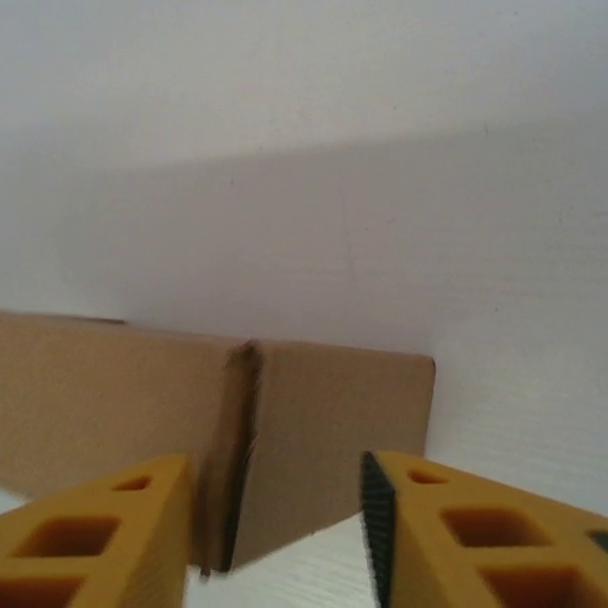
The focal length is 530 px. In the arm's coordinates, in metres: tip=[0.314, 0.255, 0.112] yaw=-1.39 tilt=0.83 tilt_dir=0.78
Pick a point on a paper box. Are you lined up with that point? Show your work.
Paper box: pixel (322, 431)
Where the gripper would land if lowered vertically: (310, 476)
Gap right in the picture ≈ -0.003 m
Gap up in the picture ≈ 0.008 m
Picture right, in the arm's axes = (cos(yaw), sin(yaw)) = (cos(-1.39), sin(-1.39)) = (0.180, -0.984)
Picture up, in the arm's axes = (-sin(yaw), cos(yaw)) = (0.984, 0.180)
Move = gap right · picture right + gap up · picture up = -0.003 · (0.180, -0.984) + 0.008 · (0.984, 0.180) = (0.007, 0.004) m
Goal = tip + move = (0.314, 0.255) + (0.007, 0.004) = (0.321, 0.259) m
Distance to move = √(0.007² + 0.004²) = 0.008 m
Lined up (within 0.02 m)? 0.008 < 0.02, so yes
